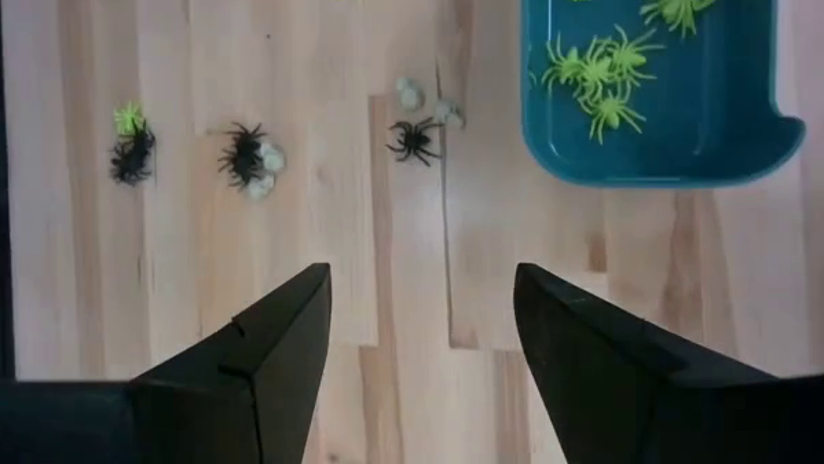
distance camera the black spider at [242, 160]
Answer in centimetres.

29.8cm

Operator check: the teal bin at [718, 138] left or right of TCP?

right

Looking at the image, how far left or right of the fingertips is the black spider at [242, 160]? Answer in centimetres.

11.0cm to the left

